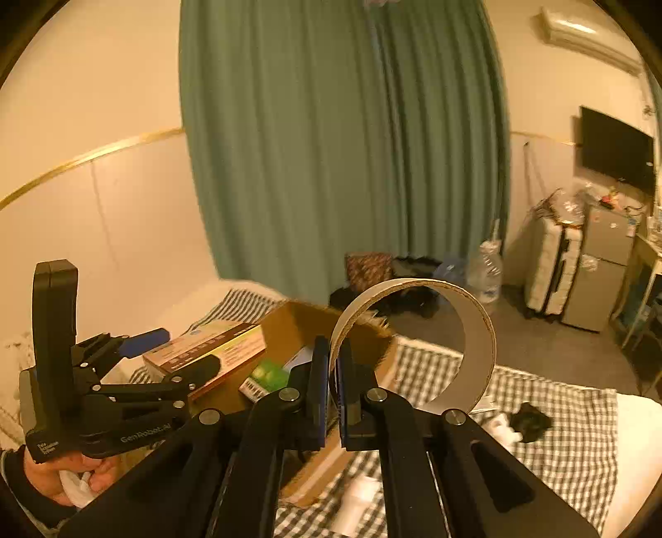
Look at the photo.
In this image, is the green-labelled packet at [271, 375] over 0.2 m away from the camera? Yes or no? Yes.
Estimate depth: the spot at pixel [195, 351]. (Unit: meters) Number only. 0.180
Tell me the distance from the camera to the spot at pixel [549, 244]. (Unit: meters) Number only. 1.008
